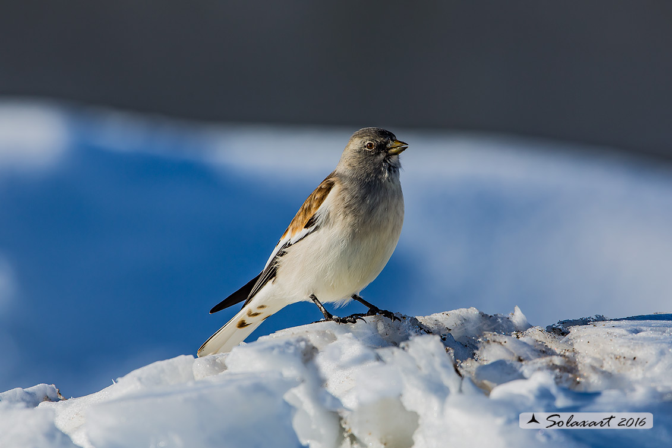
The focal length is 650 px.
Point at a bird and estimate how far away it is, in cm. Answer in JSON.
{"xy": [328, 242], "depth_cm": 35.4}
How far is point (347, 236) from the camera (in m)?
0.350
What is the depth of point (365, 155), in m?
0.395
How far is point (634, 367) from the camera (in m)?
0.254
